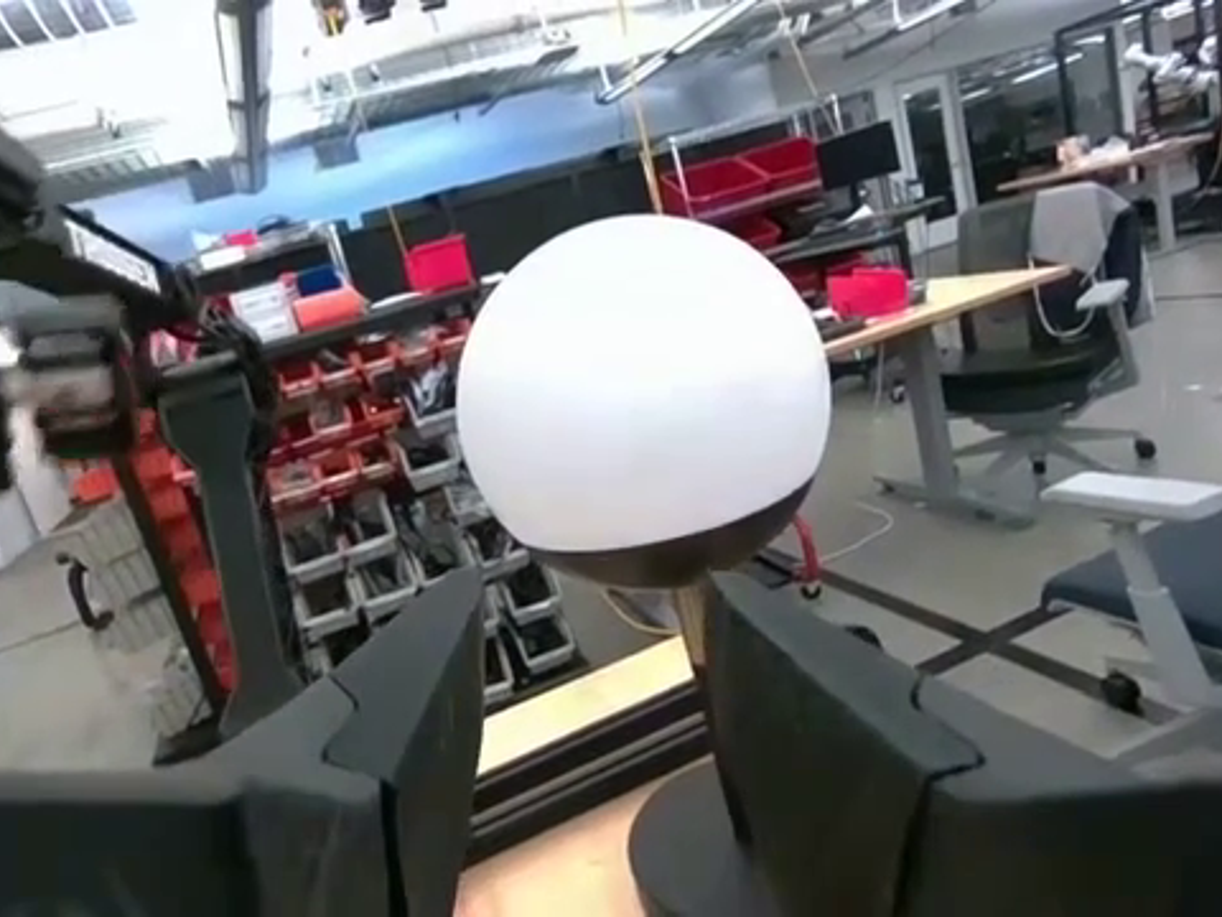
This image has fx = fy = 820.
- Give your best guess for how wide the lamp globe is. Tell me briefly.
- Looks like 19cm.
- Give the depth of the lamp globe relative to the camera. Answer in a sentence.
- I'd say 38cm.
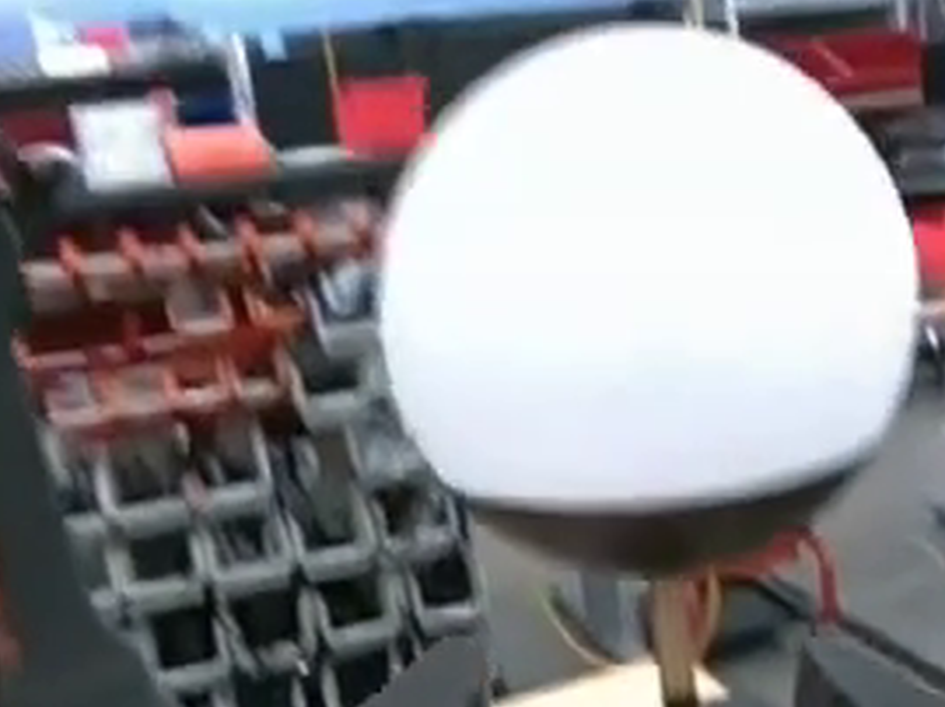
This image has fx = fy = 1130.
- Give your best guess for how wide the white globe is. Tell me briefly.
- Looks like 19cm.
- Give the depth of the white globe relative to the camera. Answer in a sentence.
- I'd say 35cm.
